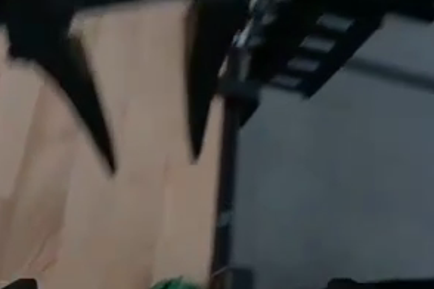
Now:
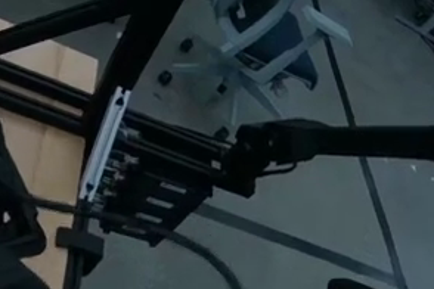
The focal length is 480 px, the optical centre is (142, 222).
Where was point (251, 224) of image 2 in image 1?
[414, 76]
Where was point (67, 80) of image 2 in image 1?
out of view
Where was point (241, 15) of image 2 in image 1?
out of view
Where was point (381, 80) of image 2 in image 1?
out of view
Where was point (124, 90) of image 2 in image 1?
out of view
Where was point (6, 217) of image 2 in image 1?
moved
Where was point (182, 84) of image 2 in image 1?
out of view
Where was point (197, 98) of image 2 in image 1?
out of view
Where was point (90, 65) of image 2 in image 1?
out of view
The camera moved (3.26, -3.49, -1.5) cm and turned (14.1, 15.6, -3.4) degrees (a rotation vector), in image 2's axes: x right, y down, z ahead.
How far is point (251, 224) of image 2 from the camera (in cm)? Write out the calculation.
In image 1: (414, 76)
Lens distortion: small
Corrected for the turn = (414, 76) rotated by (-14.1, -15.6, 3.4) degrees = (258, 218)
Shift in x = 258 − 251 = 7 px, too small to triangulate
Depth ≈ 201.7 cm
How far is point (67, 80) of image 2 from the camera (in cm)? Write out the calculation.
In image 1: out of view, so can't triangulate
Depth ≈ 74.2 cm
